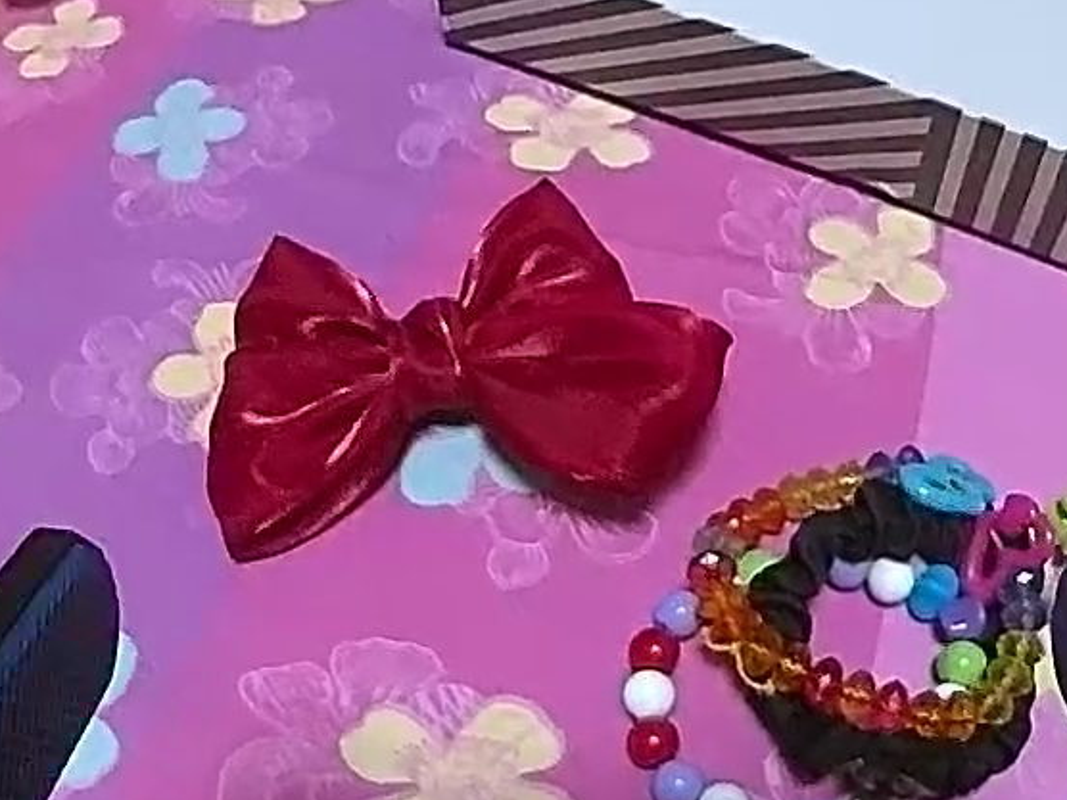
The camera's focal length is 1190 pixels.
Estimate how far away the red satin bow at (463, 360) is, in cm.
25.2
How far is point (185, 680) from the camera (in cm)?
21.0
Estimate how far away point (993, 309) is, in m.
0.279
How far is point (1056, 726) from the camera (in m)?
0.204
